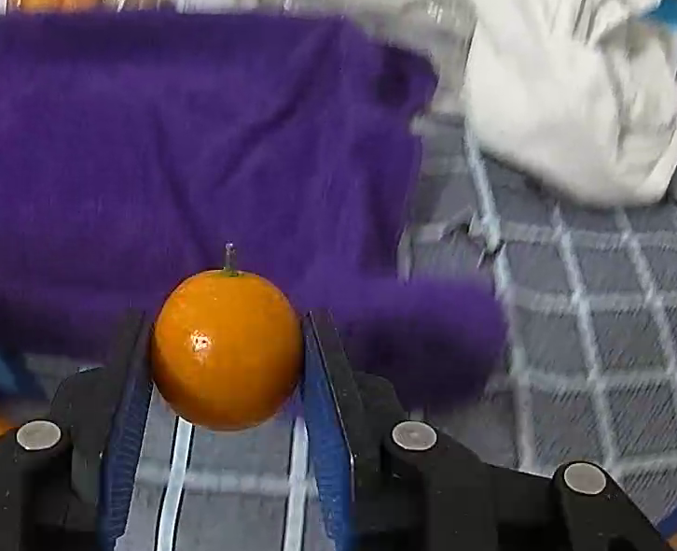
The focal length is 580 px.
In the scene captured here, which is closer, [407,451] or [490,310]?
[407,451]

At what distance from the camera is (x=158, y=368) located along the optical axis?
107 millimetres

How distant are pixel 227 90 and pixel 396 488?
0.28m

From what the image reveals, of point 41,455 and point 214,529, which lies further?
point 214,529

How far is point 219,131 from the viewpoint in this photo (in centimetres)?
29.1

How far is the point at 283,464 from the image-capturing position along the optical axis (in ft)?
0.65

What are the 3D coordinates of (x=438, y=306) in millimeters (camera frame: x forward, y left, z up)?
(195, -34, -11)

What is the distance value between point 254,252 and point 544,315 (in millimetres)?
130

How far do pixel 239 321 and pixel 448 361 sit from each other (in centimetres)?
11.1

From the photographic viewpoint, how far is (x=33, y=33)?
0.990ft

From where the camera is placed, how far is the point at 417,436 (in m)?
0.09

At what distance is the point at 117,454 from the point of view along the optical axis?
0.08m

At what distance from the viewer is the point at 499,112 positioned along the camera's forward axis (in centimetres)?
27.4

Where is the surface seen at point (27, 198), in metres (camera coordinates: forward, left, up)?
(0.253, 0.153, 0.035)

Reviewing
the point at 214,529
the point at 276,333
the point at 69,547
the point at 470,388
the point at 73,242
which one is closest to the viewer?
the point at 69,547

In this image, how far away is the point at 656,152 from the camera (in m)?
0.27

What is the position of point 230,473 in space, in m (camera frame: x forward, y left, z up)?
(0.195, 0.036, -0.072)

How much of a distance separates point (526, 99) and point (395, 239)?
100 mm

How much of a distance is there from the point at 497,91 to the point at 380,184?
0.09 metres

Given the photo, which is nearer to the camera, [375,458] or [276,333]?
[375,458]

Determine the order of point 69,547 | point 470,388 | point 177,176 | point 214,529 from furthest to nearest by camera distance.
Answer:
point 177,176 > point 470,388 > point 214,529 > point 69,547

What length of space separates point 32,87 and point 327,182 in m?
0.20

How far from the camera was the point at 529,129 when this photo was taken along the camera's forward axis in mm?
262
